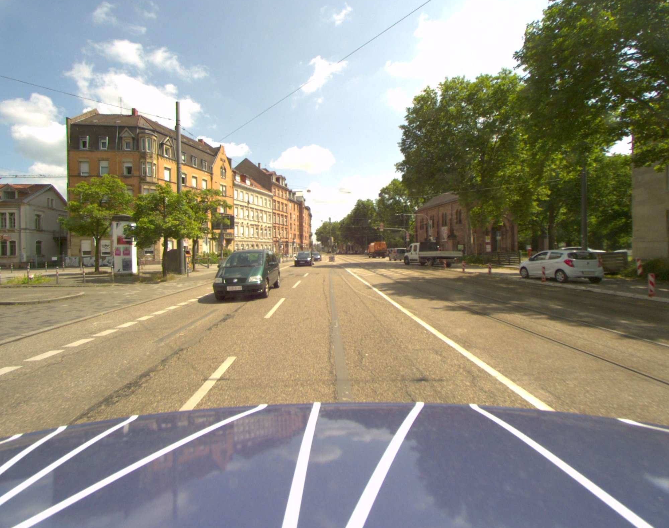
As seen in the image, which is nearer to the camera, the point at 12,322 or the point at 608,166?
the point at 12,322

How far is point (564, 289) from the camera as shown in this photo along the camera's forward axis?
12.1 m

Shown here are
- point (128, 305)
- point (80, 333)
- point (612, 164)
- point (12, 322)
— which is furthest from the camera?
point (612, 164)

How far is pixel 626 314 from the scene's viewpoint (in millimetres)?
7858

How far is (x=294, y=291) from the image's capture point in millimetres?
12861

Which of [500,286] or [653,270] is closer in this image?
[500,286]

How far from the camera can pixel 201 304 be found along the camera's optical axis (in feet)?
33.6

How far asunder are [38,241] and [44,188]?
24.3 feet

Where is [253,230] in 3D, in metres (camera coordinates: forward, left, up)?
(62.37, 17.10, 7.09)

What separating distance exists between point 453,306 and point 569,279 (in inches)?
305

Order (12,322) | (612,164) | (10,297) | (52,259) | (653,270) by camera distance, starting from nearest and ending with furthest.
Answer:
(12,322) < (10,297) < (653,270) < (52,259) < (612,164)

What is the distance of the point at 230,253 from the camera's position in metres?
41.9

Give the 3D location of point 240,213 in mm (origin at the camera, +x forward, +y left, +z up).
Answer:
(57573, 18391, 9758)

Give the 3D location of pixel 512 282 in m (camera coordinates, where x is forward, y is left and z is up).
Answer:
(15.14, -8.43, -0.82)

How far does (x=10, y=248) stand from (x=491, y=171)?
5613 centimetres

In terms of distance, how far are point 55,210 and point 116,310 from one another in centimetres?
4569

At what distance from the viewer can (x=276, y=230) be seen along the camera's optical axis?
237ft

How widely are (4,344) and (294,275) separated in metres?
16.5

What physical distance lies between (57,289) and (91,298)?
524cm

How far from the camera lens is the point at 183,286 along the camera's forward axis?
52.9ft

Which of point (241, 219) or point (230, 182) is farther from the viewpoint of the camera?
point (241, 219)

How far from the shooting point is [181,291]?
14.0 meters

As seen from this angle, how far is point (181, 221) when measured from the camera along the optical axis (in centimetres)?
1708
